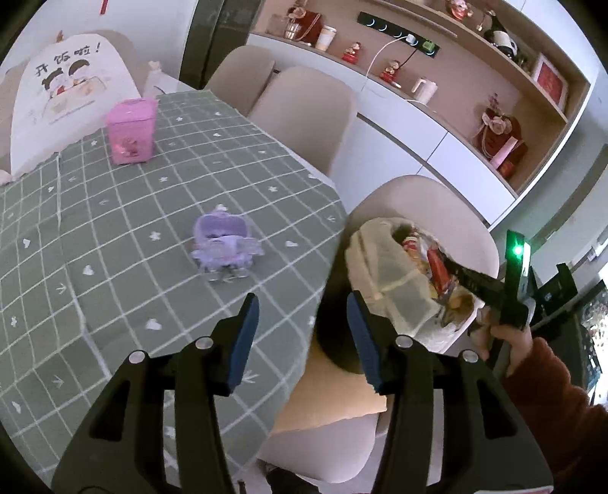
Q: What's the camera's distance to the carriage seen at (225, 243)?
A: Approximately 22.1 cm
Q: depth from camera for the pink box seen at (131, 131)
A: Approximately 24.0 cm
Q: How far back from the lens is the surface at (212, 351)?
A: Approximately 7.0 cm
Q: Is the surface at (276, 268) more in the foreground than the surface at (313, 238)?
A: Yes
